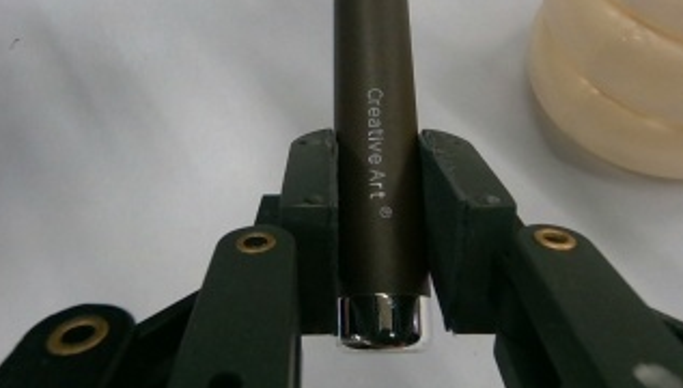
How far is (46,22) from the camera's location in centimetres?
27.5

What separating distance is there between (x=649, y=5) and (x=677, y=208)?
0.289 feet

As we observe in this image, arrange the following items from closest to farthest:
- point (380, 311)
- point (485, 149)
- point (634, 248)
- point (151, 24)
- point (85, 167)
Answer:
point (380, 311), point (634, 248), point (485, 149), point (85, 167), point (151, 24)

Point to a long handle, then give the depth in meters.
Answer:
[378, 117], 0.088 meters

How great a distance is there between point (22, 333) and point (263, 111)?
138mm

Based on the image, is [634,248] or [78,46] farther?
[78,46]

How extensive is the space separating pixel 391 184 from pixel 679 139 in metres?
0.120

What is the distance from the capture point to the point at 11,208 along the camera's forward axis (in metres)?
0.222

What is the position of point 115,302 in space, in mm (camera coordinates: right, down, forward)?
(-92, 44, 192)

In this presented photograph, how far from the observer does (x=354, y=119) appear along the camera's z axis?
8.9 centimetres

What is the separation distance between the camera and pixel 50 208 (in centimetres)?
21.8

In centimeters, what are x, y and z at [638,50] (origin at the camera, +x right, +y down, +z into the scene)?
(8.4, -4.0, 12.9)

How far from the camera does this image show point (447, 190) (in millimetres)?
78

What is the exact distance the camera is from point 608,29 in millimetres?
133

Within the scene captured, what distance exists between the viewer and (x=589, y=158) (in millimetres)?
183

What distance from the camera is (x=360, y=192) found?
0.276 ft

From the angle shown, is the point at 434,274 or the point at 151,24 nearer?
the point at 434,274

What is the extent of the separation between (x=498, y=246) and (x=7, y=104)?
27.7 centimetres
